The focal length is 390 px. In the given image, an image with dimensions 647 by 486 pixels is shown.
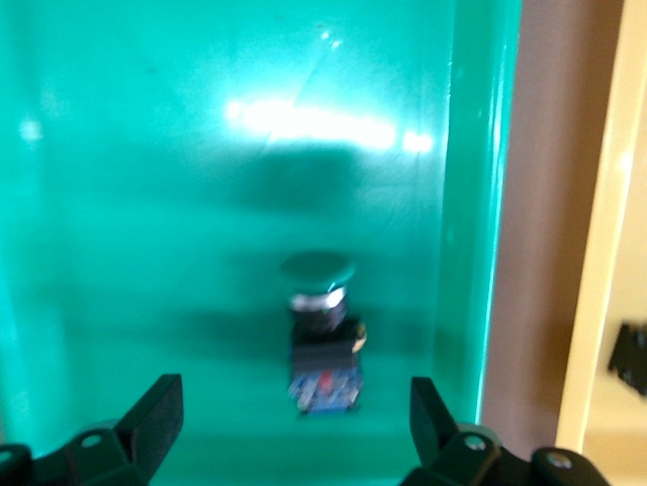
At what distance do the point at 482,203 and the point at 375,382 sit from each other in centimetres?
11.9

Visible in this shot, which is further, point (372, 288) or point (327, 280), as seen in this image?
point (372, 288)

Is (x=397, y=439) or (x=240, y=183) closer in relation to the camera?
(x=240, y=183)

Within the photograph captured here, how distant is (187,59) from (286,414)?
0.202 metres

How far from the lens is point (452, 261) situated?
208 mm

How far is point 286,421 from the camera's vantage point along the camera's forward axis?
0.772ft

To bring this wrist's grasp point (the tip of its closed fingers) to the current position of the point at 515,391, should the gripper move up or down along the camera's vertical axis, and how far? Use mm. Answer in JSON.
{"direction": "down", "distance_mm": 28}

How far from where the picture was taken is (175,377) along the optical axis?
0.472 ft

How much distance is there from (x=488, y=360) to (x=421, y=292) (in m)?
0.061

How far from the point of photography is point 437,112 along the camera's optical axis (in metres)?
0.196

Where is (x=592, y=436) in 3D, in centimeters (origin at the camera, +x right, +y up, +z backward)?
(16.0, -11.5, -23.2)

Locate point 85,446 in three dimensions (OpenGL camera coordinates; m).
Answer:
(-0.063, -0.053, -0.102)

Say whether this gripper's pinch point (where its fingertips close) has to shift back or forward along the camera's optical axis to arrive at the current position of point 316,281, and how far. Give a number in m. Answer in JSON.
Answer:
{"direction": "forward", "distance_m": 0.028}

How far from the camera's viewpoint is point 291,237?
21.0cm

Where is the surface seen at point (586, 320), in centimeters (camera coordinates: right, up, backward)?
(13.1, -3.8, -19.5)

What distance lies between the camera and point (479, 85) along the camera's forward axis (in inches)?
7.16

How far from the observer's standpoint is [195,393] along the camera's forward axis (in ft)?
0.753

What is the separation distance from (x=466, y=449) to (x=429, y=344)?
0.412 ft

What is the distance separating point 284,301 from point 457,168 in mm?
116

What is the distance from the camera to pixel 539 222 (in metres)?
0.210

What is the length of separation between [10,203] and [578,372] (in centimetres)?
29.9

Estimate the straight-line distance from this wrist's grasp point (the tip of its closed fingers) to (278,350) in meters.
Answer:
0.064

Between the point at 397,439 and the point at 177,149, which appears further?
the point at 397,439

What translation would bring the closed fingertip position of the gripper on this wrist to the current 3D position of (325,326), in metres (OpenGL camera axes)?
(0.010, 0.019, -0.030)

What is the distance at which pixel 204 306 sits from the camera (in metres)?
0.218
